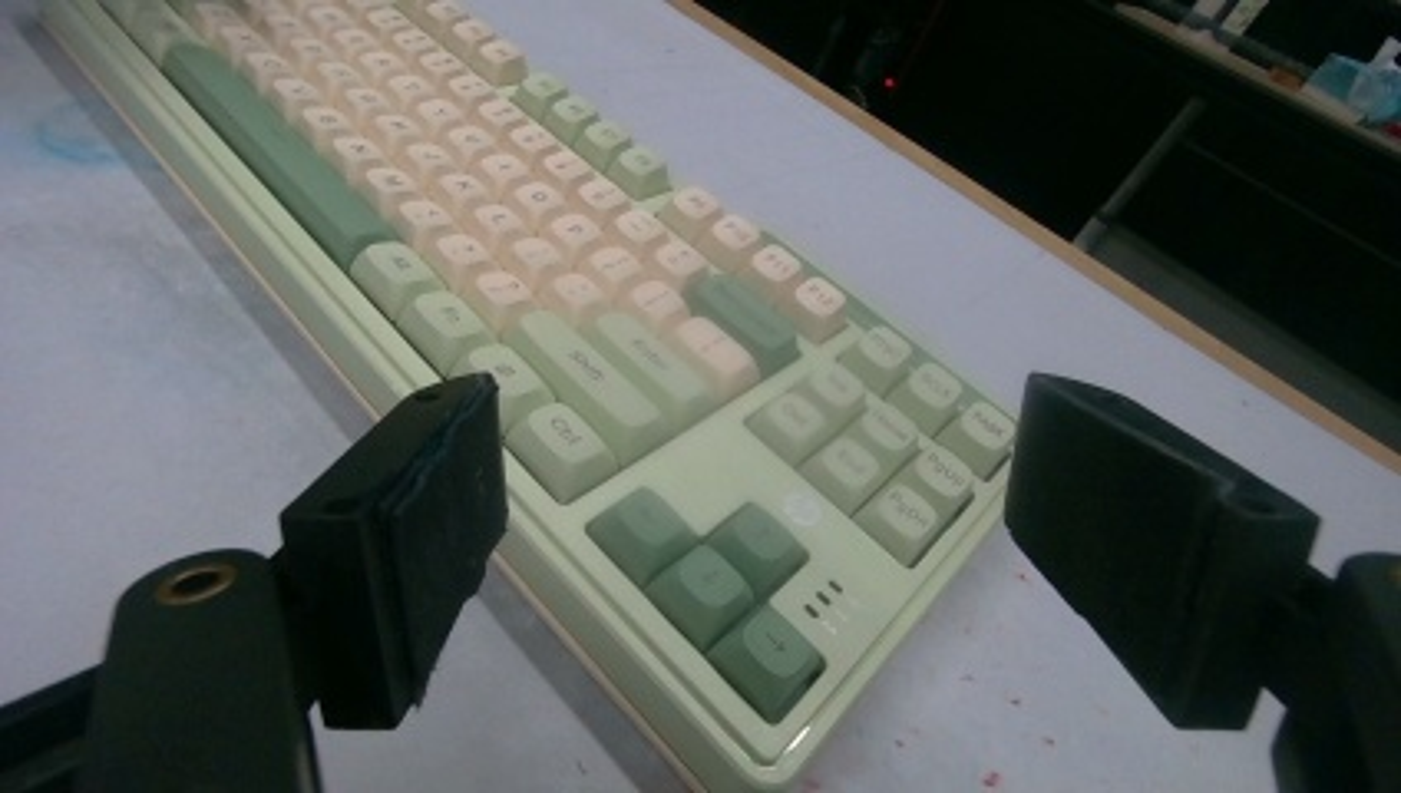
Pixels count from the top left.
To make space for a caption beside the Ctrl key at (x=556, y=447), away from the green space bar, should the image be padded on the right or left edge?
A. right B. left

A. right

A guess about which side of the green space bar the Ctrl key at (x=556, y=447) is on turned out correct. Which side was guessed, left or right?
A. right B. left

A. right

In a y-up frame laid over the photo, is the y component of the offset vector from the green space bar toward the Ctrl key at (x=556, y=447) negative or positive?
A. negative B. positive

A. negative

